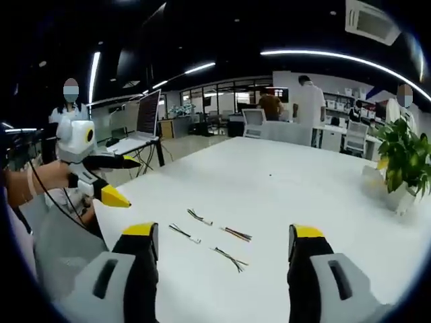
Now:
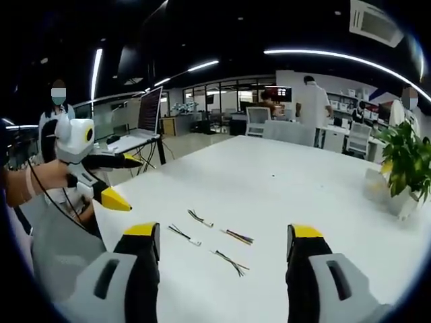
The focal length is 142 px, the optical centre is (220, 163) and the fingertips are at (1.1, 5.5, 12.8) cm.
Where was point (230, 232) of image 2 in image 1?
[229, 229]
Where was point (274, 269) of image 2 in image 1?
[273, 264]
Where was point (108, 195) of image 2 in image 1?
[108, 192]
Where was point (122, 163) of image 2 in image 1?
[122, 163]
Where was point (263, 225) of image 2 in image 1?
[261, 223]
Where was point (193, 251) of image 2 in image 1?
[193, 248]
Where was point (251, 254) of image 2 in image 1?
[250, 251]
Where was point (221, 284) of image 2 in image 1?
[221, 280]
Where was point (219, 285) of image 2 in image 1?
[219, 281]
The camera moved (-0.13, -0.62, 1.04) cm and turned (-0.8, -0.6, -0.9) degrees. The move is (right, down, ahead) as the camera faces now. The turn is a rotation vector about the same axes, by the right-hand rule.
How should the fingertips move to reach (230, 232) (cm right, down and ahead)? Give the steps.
Same point in image 1: (229, 229)
Lens distortion: small
Without the rotation = (229, 229) rotated by (0.8, 0.6, 0.9) degrees = (229, 227)
Disparity in y = 227 − 232 = -5 px, too small to triangulate
Depth by eye ≈ 30.1 cm
Right of the camera ≈ 2.3 cm
Down from the camera ≈ 15.9 cm
Offset = (right, down, depth) − fingertips = (2.3, 15.9, 30.1) − (1.1, 5.5, 12.8) = (1.2, 10.4, 17.3) cm
Is that point where the fingertips would close? no
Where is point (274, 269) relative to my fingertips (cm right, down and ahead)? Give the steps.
Same point in image 1: (273, 264)
Lens distortion: too large to triangulate
Depth by eye ≈ 19.9 cm
Right of the camera ≈ 10.2 cm
Down from the camera ≈ 20.0 cm
Offset = (right, down, depth) − fingertips = (10.2, 20.0, 19.9) − (1.1, 5.5, 12.8) = (9.1, 14.5, 7.1) cm
Is that point where the fingertips would close? no
